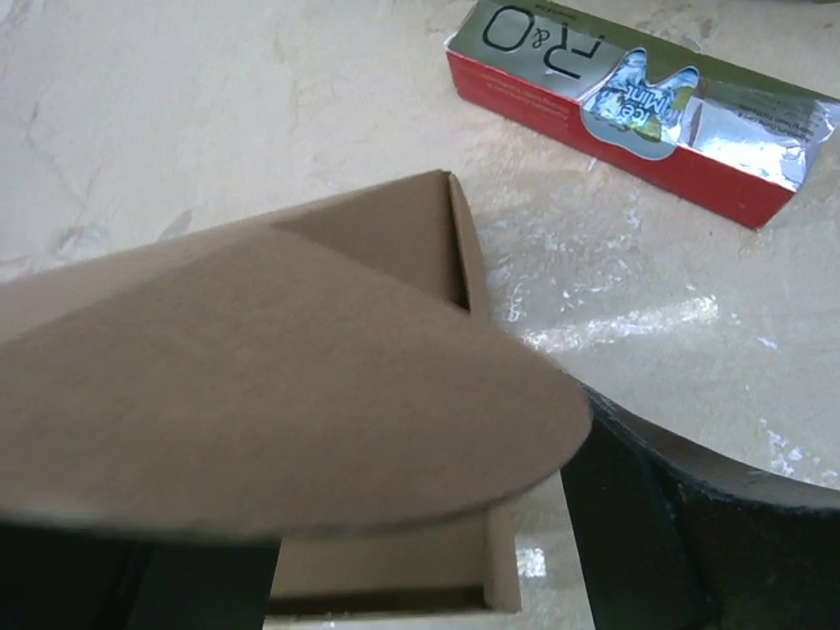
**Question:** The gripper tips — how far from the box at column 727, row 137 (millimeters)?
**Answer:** Approx. 184mm

